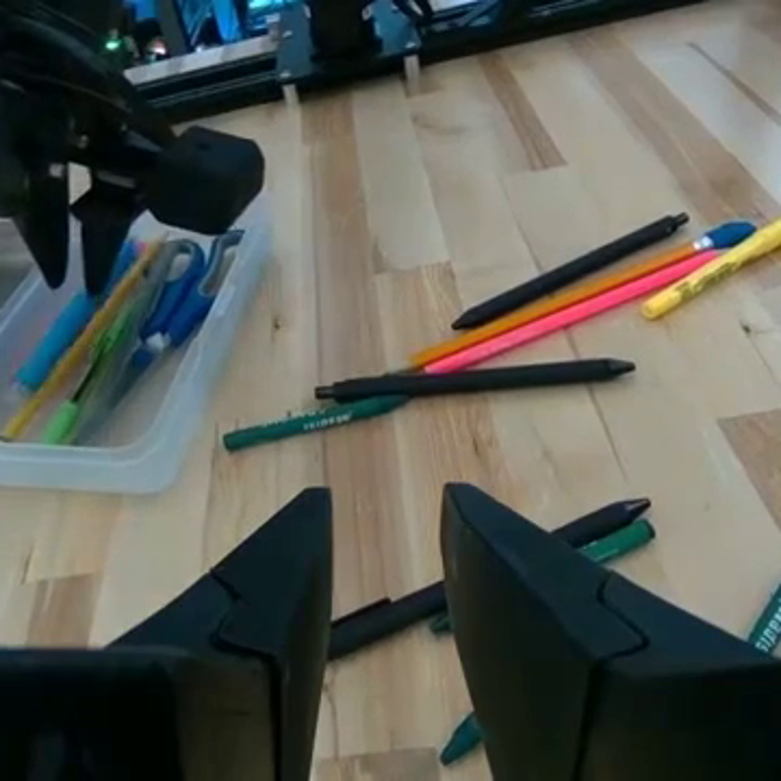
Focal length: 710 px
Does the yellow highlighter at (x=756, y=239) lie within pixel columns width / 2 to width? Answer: yes
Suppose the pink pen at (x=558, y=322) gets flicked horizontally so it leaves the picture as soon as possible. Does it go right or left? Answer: right
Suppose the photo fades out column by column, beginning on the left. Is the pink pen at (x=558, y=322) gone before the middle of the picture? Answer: no
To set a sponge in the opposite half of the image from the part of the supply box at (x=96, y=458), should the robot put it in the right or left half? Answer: right
